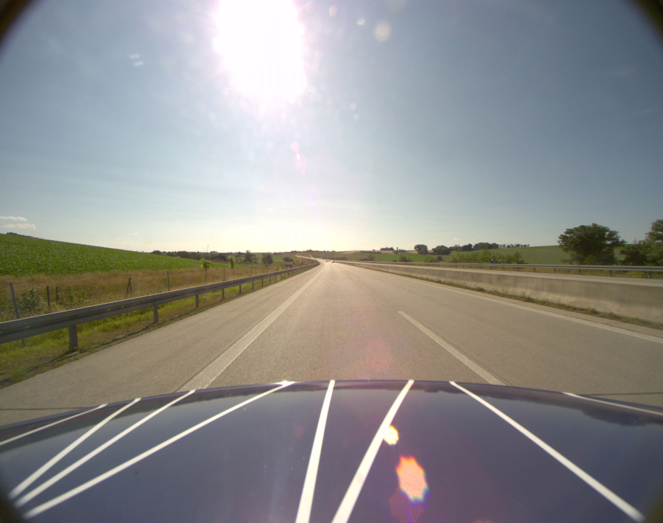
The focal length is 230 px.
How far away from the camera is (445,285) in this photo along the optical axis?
13.0 m

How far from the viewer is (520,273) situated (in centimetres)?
2151

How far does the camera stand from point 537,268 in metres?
21.9

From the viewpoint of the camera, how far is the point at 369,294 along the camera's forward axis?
10914 mm

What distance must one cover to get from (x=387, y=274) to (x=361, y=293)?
42.4 feet

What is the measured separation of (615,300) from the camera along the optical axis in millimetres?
5478

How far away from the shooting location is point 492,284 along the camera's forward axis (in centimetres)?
975

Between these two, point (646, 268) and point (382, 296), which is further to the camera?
point (646, 268)

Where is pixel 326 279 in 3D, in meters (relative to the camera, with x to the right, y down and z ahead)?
(-0.55, 1.37, 20.36)

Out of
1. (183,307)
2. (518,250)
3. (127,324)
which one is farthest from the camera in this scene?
(518,250)

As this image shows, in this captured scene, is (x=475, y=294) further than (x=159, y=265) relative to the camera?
No

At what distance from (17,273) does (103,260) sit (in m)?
22.6

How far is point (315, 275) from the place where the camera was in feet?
87.6

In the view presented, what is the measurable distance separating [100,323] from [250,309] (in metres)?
4.10

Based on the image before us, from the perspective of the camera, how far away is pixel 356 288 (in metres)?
13.5

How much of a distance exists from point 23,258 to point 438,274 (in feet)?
165

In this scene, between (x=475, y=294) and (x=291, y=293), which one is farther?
(x=291, y=293)

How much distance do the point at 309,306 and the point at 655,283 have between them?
18517mm

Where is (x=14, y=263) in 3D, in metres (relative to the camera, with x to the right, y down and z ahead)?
(-36.88, -0.05, 26.98)

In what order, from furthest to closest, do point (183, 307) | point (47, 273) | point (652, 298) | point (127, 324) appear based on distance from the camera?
1. point (47, 273)
2. point (183, 307)
3. point (127, 324)
4. point (652, 298)

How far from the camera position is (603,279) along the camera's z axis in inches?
594

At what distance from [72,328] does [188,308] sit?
16.5ft

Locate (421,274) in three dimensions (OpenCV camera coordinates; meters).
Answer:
(6.69, 0.75, 17.48)
